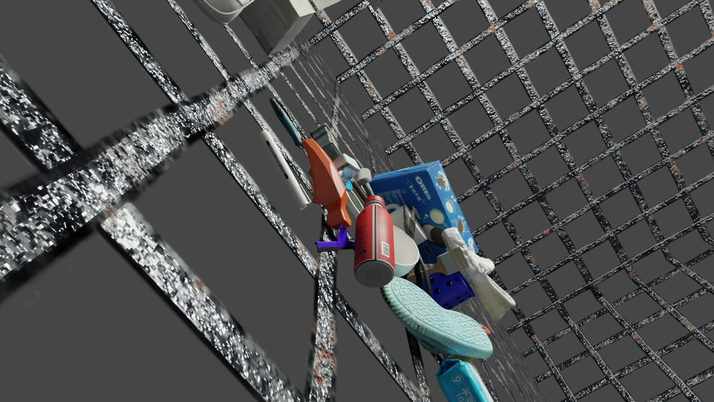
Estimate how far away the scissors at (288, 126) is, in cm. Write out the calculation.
Edge pixels: (270, 98), (302, 148)
Real size parallel to the image plane ~ 11.0 cm
Size in pixels = sqrt((302 - 270)**2 + (148 - 98)**2) = 59 px
Focal length ~ 510 px
Depth = focal length * real size / size in pixels = 510 * 11.0 / 59 = 95.1 cm
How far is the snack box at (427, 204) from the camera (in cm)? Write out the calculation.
Edge pixels: (394, 170), (434, 263)
Real size parallel to the image plane ~ 23.7 cm
Size in pixels = sqrt((434 - 394)**2 + (263 - 170)**2) = 101 px
Depth = focal length * real size / size in pixels = 510 * 23.7 / 101 = 119.7 cm
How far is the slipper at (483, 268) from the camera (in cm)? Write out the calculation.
Edge pixels: (445, 228), (507, 311)
Real size parallel to the image plane ~ 21.9 cm
Size in pixels = sqrt((507 - 445)**2 + (311 - 228)**2) = 104 px
Depth = focal length * real size / size in pixels = 510 * 21.9 / 104 = 107.4 cm
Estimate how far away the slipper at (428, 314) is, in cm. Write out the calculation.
Edge pixels: (380, 289), (491, 355)
Real size parallel to the image plane ~ 22.1 cm
Size in pixels = sqrt((491 - 380)**2 + (355 - 289)**2) = 129 px
Depth = focal length * real size / size in pixels = 510 * 22.1 / 129 = 87.4 cm
